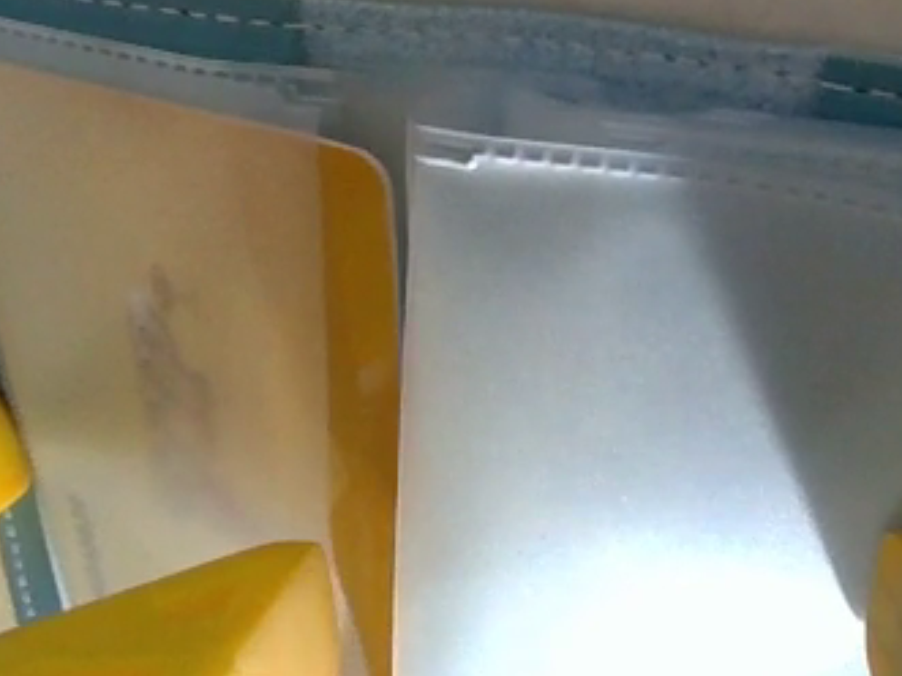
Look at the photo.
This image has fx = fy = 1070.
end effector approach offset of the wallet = 0.7 centimeters
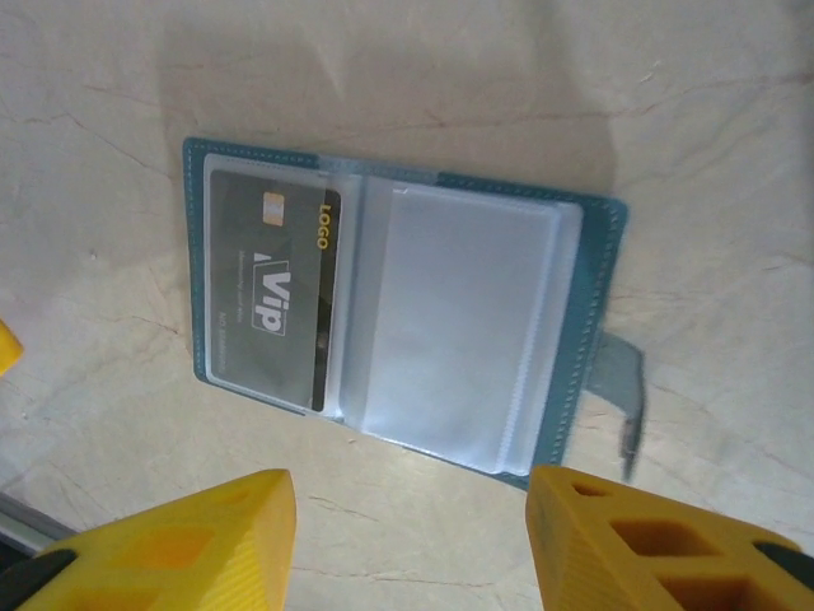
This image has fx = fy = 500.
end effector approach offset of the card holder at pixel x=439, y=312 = 8.2 centimeters
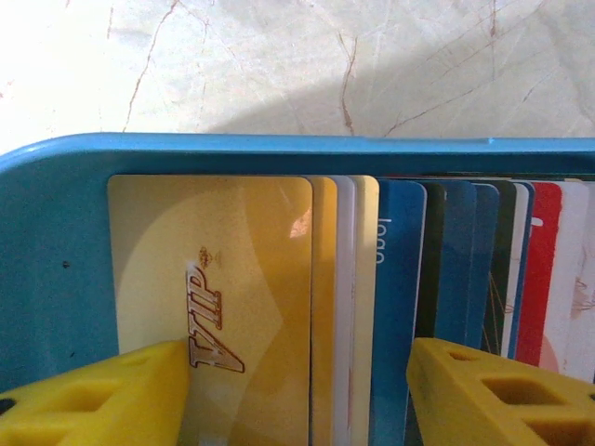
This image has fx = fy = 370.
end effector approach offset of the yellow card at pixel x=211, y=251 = 1.1 centimeters
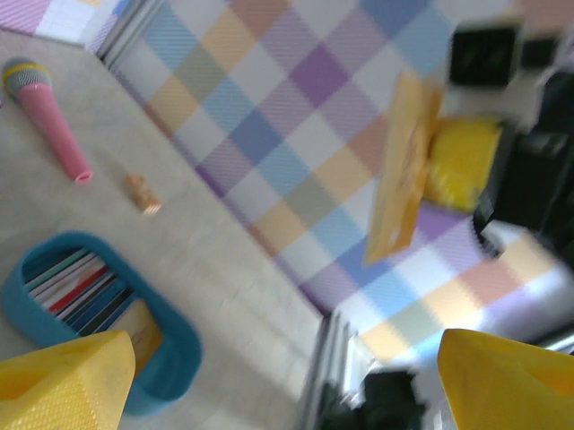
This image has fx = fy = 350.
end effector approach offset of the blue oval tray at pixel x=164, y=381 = 17.8 centimeters
